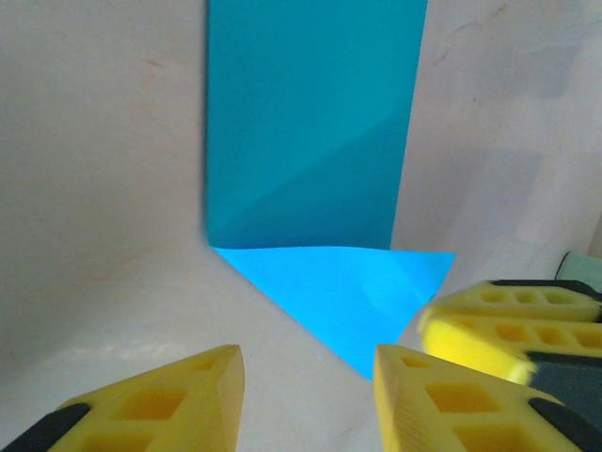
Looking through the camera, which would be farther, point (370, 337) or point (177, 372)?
point (370, 337)

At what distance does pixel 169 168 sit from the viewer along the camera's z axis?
0.339 ft

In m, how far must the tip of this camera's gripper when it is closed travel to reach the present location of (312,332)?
0.069

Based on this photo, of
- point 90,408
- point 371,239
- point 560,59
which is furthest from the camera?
point 560,59

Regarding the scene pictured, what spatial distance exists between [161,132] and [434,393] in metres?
0.090

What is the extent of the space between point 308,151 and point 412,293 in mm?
91

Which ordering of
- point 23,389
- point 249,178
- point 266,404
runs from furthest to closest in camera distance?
point 266,404 > point 249,178 > point 23,389

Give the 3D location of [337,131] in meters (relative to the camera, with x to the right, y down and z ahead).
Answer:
(0.014, -0.036, 0.143)

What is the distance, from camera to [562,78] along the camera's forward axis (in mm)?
301

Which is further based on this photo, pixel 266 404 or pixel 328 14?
pixel 266 404

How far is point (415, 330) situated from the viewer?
22.9cm

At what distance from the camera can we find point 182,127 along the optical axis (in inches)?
4.05

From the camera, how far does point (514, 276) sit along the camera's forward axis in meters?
0.343

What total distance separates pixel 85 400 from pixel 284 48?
10.8 cm

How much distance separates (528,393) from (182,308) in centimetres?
9.3

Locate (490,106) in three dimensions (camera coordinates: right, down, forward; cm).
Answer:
(11.7, -7.3, 22.7)

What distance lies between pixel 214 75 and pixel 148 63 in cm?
1.9

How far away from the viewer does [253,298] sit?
0.444ft

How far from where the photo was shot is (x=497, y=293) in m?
0.155

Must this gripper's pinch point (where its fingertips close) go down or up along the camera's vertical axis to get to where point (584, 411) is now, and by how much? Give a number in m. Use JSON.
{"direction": "down", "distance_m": 0.021}

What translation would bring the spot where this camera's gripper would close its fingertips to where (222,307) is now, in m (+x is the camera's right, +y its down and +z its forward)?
(-0.029, -0.007, 0.034)

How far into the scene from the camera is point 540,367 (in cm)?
11.1

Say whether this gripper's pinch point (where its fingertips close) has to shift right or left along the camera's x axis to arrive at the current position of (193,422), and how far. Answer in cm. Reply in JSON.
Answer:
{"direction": "left", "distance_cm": 1.9}

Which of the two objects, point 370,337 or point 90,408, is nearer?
point 90,408

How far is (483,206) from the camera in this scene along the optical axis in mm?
256

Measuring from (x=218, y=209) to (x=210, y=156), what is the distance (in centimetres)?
1.7

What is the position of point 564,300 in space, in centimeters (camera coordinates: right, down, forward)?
(10.5, 3.0, 14.6)
